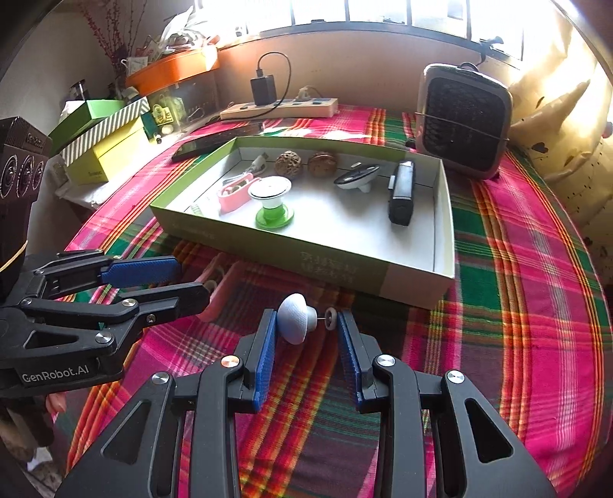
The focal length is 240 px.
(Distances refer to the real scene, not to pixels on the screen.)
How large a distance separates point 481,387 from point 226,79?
79.3 centimetres

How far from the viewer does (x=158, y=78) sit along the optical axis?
1.191ft

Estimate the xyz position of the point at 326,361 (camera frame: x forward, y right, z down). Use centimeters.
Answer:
(12.2, 1.2, 5.8)

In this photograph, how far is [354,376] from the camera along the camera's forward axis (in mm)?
73

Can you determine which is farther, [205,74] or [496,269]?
[205,74]

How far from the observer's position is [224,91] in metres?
0.542

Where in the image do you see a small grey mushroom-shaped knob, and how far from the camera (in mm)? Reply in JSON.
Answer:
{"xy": [294, 323], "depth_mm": 108}

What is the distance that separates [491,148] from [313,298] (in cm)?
25.3

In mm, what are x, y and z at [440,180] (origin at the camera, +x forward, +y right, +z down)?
(179, 121, -69)

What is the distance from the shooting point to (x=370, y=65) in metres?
0.385

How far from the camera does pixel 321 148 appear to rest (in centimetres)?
23.1

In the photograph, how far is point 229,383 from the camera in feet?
0.229

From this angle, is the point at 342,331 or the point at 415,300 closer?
the point at 342,331

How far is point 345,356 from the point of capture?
91 millimetres

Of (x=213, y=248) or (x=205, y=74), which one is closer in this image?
(x=213, y=248)

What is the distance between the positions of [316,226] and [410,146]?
0.710ft

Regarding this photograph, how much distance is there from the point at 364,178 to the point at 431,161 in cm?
7.5

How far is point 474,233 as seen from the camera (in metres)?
0.171
